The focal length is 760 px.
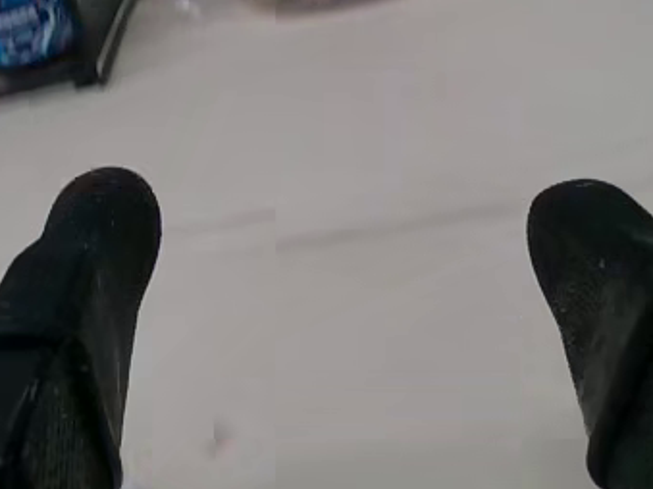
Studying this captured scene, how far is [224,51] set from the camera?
0.409m

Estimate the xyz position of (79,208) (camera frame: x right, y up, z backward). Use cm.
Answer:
(-3.0, 0.4, -9.1)

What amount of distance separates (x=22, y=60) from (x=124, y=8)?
0.104m

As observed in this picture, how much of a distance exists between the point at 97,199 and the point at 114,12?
0.416m

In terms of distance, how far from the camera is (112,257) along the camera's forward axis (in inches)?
3.42

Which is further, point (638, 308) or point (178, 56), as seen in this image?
point (178, 56)

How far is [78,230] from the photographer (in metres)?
0.085

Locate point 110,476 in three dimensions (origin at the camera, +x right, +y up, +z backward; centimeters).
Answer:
(-2.3, -2.5, -8.2)

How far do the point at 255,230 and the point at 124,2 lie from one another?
0.288 m

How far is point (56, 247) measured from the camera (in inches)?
3.18

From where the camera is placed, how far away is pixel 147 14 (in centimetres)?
47.7

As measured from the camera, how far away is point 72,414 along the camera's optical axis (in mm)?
71

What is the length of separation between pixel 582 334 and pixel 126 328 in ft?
0.178

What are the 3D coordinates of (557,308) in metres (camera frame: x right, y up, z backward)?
(0.030, -0.008, -0.101)

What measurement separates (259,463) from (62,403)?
125mm

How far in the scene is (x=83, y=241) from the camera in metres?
0.083

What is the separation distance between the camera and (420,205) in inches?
10.42

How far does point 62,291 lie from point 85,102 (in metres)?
0.338

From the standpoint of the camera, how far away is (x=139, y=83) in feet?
1.286
